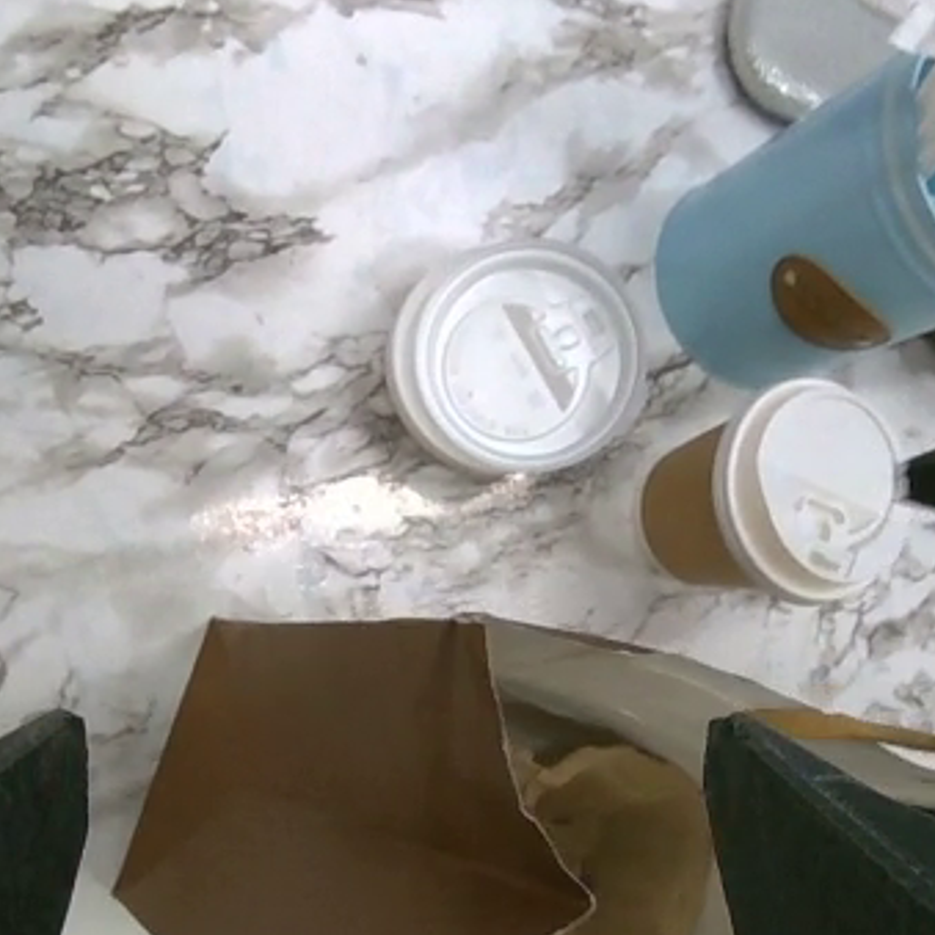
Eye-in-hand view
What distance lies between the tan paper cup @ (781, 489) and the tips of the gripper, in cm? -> 29.9
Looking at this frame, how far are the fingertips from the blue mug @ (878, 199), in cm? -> 33.3
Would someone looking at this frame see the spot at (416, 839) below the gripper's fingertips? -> yes
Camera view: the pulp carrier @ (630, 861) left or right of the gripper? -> right
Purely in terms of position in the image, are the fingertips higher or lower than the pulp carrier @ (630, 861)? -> higher
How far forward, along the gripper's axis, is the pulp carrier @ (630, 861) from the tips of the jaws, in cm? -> 10.4
